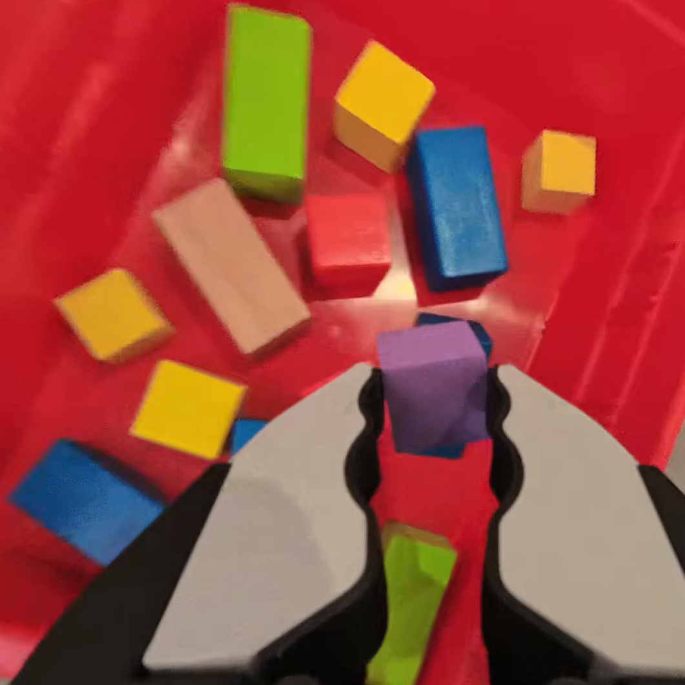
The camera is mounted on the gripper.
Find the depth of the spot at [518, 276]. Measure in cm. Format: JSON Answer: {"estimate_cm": 24.7}
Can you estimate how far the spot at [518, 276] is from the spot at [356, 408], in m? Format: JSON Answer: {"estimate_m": 0.168}
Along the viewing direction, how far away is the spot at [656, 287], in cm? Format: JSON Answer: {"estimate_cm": 17.5}
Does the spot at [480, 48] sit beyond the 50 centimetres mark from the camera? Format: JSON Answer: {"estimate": false}
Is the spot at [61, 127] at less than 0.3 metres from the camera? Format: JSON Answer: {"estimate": true}
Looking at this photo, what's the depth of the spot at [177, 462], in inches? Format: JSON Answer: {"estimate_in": 9.1}
